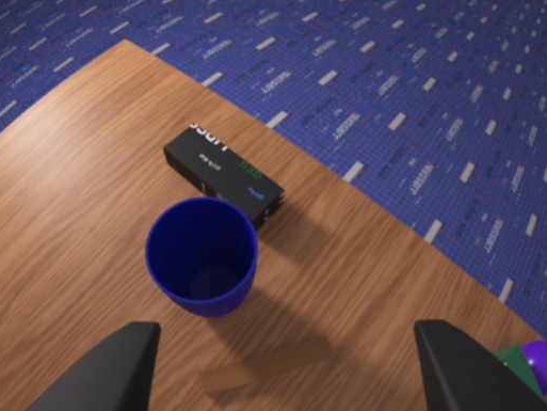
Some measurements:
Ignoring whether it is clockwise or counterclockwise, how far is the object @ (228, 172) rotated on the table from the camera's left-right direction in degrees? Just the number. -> 40
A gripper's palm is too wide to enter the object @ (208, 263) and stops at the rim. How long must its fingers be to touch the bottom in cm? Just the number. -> 10
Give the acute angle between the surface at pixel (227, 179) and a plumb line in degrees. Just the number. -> 90
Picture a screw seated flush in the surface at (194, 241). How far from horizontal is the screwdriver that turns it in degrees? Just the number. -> 8
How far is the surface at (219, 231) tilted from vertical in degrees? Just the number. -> 5
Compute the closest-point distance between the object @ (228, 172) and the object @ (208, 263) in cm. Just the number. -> 3
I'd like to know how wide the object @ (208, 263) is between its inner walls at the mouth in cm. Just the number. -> 7
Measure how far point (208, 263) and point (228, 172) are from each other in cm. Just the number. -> 9
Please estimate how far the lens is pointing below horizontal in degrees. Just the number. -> 61
